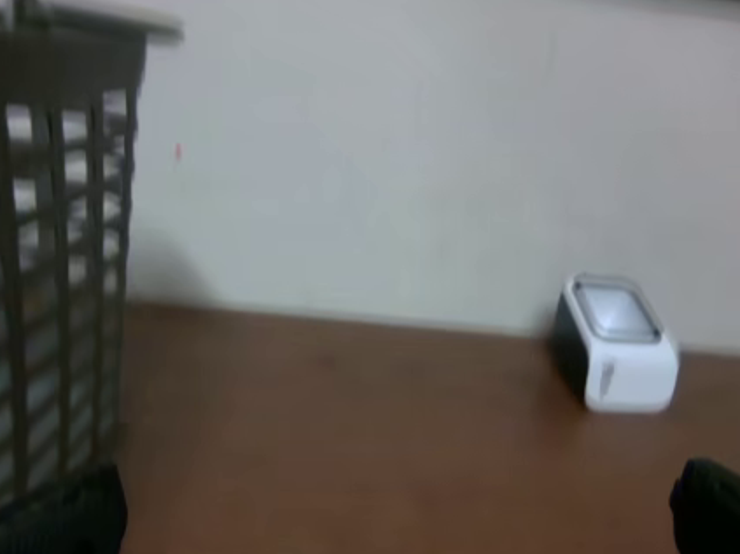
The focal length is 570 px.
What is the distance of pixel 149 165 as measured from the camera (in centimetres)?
57.6

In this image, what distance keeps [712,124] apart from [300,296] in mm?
463

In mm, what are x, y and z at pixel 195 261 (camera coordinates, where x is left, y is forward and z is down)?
(184, 610, -16)

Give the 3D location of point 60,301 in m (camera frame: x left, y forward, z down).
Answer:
(0.142, 0.266, 0.011)

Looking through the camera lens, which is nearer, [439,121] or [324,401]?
[324,401]

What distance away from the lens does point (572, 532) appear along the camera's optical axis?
14.40 inches

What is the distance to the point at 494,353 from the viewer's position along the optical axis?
0.59 meters

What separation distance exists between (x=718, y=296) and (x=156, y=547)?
61.5cm

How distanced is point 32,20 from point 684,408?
0.57 m

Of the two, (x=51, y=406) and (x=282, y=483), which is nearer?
(x=51, y=406)

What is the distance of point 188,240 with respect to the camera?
60.1 cm

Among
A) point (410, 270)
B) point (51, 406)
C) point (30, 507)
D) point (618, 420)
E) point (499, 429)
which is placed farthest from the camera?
point (410, 270)

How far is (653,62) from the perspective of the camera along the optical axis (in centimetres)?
54.2

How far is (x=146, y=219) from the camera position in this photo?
59.4cm

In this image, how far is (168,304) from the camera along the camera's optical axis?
625 millimetres

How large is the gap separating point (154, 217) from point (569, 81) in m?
0.44

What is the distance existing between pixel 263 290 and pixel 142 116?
0.21m

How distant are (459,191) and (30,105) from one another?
1.417 feet

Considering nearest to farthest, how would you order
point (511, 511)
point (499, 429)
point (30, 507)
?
point (30, 507)
point (511, 511)
point (499, 429)

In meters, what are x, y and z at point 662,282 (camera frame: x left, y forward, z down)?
(-0.328, 0.621, 0.006)

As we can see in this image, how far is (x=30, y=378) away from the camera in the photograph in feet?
0.83

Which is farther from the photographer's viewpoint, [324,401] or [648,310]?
[648,310]

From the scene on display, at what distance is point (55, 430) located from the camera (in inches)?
11.22
